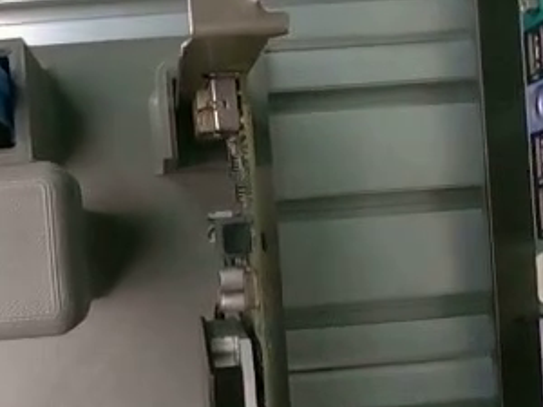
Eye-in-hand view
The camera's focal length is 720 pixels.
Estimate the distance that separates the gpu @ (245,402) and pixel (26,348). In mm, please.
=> They're about 104 millimetres apart.
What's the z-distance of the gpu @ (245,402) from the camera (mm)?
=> It's about 178 millimetres away.
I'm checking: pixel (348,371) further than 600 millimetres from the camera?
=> No
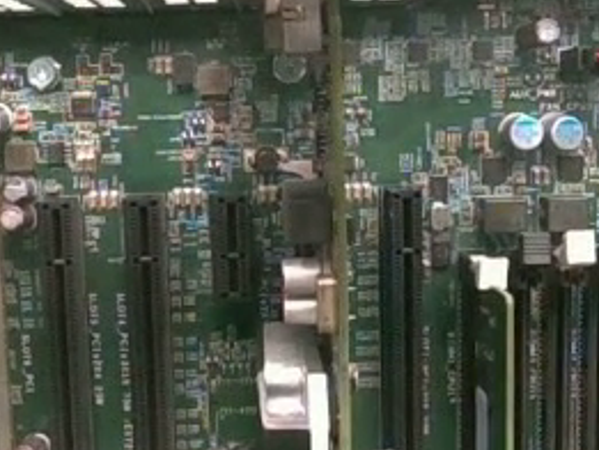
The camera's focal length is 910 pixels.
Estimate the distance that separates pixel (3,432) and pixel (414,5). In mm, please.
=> They're about 143 millimetres apart.
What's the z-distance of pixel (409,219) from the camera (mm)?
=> It's about 216 millimetres away.
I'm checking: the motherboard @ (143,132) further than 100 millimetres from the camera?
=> Yes
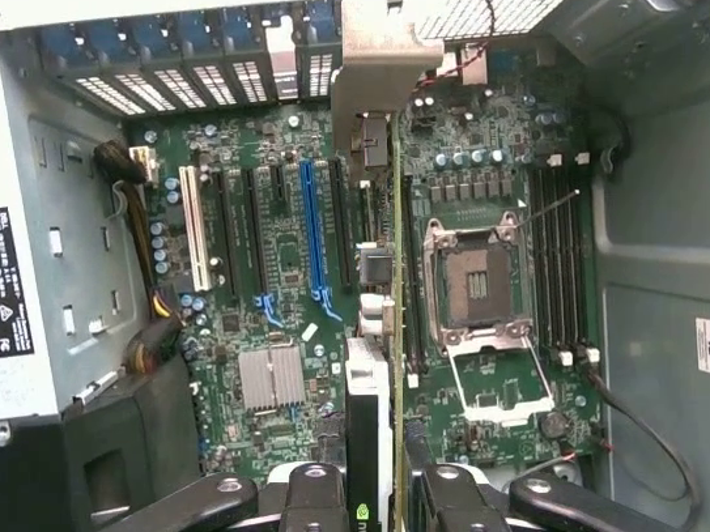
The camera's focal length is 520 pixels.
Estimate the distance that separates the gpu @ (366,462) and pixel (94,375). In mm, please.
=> They're about 201 millimetres apart.
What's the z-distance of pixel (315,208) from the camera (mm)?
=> It's about 366 millimetres away.
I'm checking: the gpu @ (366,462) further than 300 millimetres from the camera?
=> No
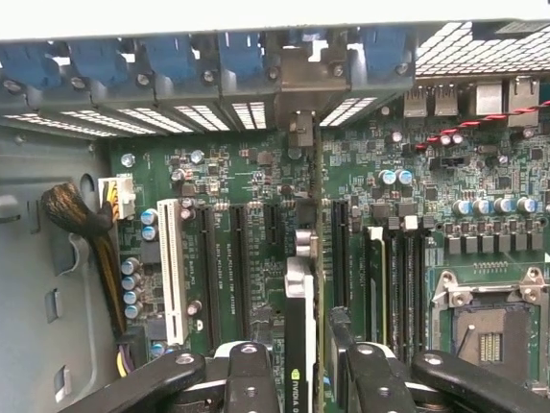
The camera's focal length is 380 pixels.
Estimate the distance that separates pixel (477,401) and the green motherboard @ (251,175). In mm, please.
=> They're about 171 millimetres apart.
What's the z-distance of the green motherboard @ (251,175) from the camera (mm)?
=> It's about 231 millimetres away.
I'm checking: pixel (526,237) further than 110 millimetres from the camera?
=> Yes
